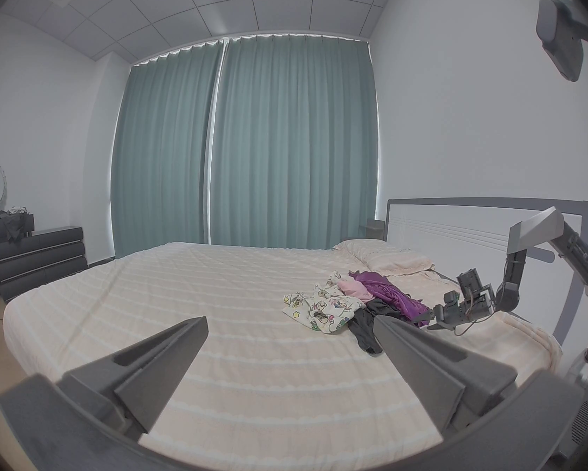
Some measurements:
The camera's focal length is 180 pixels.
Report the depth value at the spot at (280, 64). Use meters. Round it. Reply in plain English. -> The picture puts the spot at (280, 64) at a depth of 1.6 meters.
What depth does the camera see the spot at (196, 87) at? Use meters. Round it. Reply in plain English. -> Measured from the camera, the spot at (196, 87) is 1.6 meters away.
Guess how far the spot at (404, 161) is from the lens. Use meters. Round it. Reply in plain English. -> The range from the camera to the spot at (404, 161) is 1.3 meters.
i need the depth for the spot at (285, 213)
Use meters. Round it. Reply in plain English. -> In this image, the depth of the spot at (285, 213) is roughly 1.8 meters.
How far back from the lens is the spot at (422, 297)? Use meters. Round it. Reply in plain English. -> The estimated depth of the spot at (422, 297) from the camera is 0.7 meters.
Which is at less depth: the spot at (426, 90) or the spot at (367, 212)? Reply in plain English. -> Comparing the spot at (426, 90) with the spot at (367, 212), the nearer to the camera is the spot at (426, 90).
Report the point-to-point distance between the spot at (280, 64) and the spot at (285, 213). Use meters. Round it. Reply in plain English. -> Straight-line distance, the spot at (280, 64) to the spot at (285, 213): 1.7 meters.
